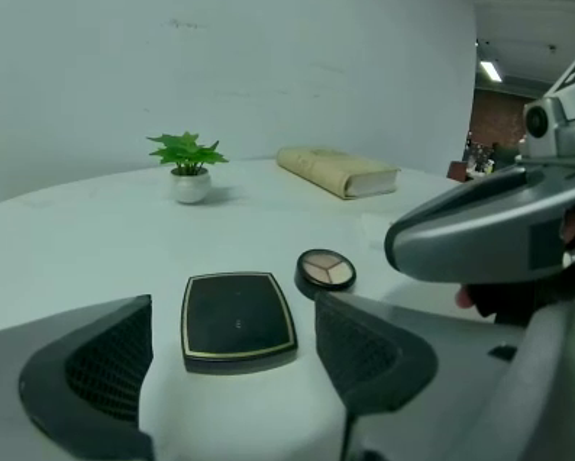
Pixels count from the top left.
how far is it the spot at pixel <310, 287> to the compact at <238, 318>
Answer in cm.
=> 6.7
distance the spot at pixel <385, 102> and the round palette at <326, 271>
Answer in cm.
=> 82.4
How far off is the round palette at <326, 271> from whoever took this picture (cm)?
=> 18.7
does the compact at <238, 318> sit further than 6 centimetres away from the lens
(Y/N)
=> Y
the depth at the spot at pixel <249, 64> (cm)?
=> 42.4
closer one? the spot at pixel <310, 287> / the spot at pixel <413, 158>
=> spot at pixel <310, 287>
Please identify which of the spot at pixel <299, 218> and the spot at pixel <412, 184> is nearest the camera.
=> spot at pixel <299, 218>
